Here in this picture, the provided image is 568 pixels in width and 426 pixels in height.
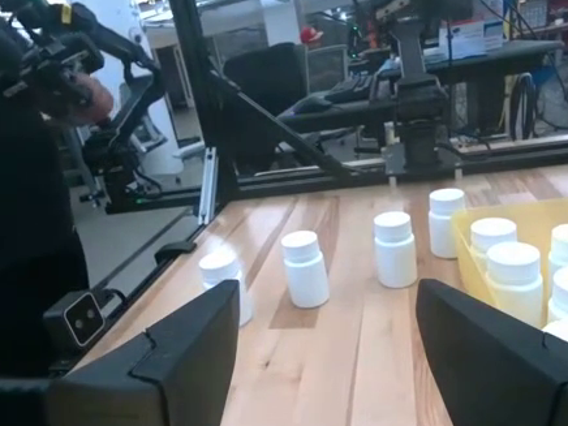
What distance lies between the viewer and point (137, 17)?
3981mm

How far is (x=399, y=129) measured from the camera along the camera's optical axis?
708 millimetres

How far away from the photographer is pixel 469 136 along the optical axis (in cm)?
78.4

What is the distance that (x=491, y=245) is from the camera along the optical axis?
34.8 cm

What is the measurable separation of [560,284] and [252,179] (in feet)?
2.104

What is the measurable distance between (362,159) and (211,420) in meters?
0.768

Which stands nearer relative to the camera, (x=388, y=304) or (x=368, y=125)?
(x=388, y=304)

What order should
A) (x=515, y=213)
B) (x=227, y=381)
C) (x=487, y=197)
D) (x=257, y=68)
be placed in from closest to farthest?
(x=227, y=381) → (x=515, y=213) → (x=487, y=197) → (x=257, y=68)

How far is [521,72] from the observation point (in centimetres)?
112.4

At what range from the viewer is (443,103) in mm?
671

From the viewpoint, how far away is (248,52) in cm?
189.6

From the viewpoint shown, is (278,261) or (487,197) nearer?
(278,261)

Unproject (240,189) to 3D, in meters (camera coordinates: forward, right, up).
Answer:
(0.819, -0.083, 0.045)

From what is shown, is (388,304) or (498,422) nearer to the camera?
(498,422)

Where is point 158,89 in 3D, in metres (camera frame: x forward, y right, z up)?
(0.984, -0.289, 0.284)

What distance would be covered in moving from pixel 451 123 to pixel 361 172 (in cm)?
17.2

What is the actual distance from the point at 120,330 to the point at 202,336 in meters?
0.430

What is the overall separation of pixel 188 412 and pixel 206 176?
0.729 m

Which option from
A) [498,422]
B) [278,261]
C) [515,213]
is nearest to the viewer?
[498,422]

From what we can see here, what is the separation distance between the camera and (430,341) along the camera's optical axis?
0.096m

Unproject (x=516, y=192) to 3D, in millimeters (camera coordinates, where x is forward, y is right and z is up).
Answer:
(601, 334, 30)

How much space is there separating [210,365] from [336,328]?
0.323m

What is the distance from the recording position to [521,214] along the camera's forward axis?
395 mm
